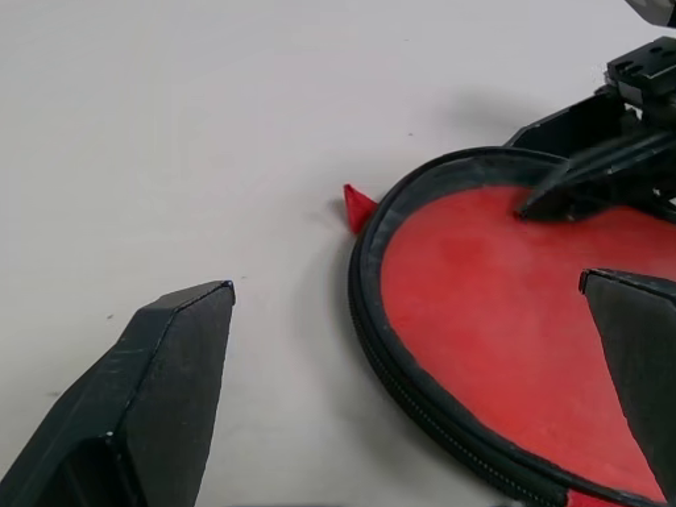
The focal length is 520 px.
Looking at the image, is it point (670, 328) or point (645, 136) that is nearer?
point (670, 328)

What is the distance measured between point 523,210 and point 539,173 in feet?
0.093

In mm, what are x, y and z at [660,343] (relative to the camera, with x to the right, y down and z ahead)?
(49, 14, 77)

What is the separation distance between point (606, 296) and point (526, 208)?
0.130 meters

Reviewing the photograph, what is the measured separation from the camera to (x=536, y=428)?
0.498ft

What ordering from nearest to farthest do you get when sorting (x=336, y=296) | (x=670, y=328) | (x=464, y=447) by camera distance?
(x=670, y=328) < (x=464, y=447) < (x=336, y=296)

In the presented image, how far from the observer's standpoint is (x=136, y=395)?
0.065m

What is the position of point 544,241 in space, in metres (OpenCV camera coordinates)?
(0.087, -0.005, 0.214)

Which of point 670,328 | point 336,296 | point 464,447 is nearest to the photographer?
point 670,328

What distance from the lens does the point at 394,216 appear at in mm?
210

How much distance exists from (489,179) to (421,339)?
100 mm

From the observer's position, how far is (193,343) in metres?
0.083

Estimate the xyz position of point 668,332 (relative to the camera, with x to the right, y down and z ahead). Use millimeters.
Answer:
(49, 12, 75)

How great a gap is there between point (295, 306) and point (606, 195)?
0.449 feet

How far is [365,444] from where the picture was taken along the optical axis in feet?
0.513

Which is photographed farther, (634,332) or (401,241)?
(401,241)

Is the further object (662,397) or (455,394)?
(455,394)

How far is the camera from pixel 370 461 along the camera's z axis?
0.502ft

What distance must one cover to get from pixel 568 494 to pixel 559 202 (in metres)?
0.125

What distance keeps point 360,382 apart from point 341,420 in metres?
0.015

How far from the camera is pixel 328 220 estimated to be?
8.91 inches

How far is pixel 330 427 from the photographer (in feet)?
0.523

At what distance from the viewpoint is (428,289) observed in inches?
7.42
